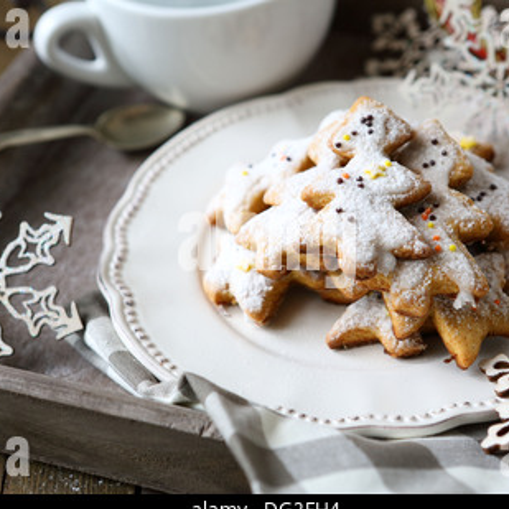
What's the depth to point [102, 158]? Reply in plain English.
Its depth is about 63.9 cm.
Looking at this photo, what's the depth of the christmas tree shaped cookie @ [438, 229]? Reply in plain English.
Depth: 50.8 cm.
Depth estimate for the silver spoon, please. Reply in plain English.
The depth is 64.5 cm.
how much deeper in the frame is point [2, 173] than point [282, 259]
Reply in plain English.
Around 10.2 cm deeper.
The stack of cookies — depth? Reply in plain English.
I'd say 50.1 cm.
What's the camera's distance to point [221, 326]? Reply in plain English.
Around 53.7 cm.
